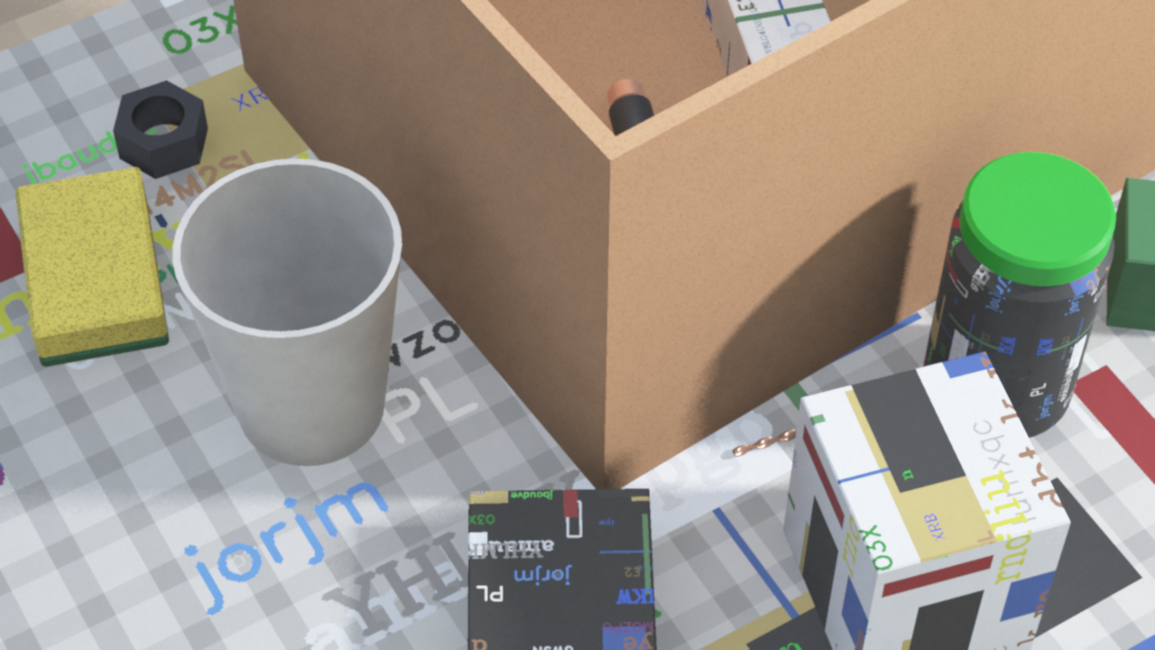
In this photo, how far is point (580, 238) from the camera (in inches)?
35.52

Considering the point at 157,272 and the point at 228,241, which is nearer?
the point at 228,241

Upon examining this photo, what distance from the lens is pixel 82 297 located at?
105.3 centimetres

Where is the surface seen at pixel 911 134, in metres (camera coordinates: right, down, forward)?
(0.134, -0.076, 0.963)

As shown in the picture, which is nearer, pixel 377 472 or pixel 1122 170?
pixel 377 472

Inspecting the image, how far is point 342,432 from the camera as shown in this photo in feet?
3.321

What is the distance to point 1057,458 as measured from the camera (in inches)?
40.67

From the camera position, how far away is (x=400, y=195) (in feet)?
3.468

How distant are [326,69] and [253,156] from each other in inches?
3.58

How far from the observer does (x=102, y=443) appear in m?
1.036

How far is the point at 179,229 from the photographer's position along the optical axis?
96.4 centimetres

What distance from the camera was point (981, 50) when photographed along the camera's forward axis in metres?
0.950

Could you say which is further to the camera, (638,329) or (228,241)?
(228,241)

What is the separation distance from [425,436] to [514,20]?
0.247 m

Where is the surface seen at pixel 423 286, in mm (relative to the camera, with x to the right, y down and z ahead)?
(-70, -17, 1088)

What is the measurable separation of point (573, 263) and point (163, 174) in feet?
0.933

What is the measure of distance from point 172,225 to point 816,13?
1.032 ft
